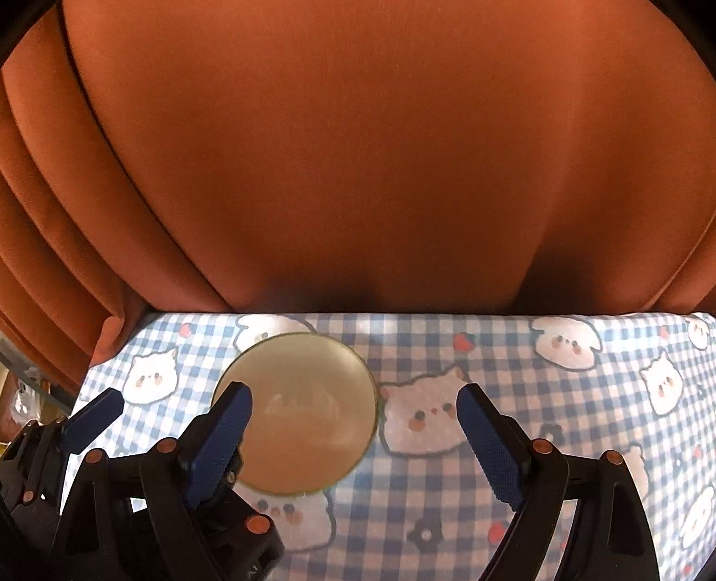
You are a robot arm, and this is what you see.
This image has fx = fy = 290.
### How far is the surface at column 506, row 487 from where the picture was taken, in cm? Number only.
6.2

### How far is the surface at column 244, row 492 from where the picture was taken, in cm? Number only.
19.3

### How far is the surface at column 501, row 387 from where the picture was taken, in cm? Number only.
24.2

